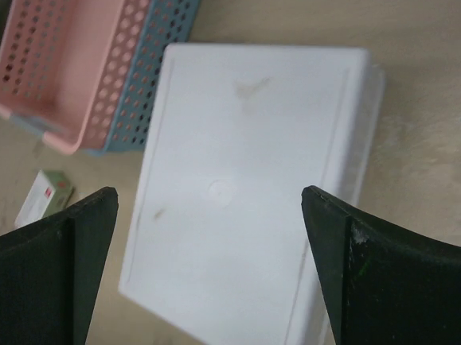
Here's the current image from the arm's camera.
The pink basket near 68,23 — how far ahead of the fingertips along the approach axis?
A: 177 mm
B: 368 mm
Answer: B
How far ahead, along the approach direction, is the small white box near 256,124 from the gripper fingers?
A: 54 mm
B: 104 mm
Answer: B
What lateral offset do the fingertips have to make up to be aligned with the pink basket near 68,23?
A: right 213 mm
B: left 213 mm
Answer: B
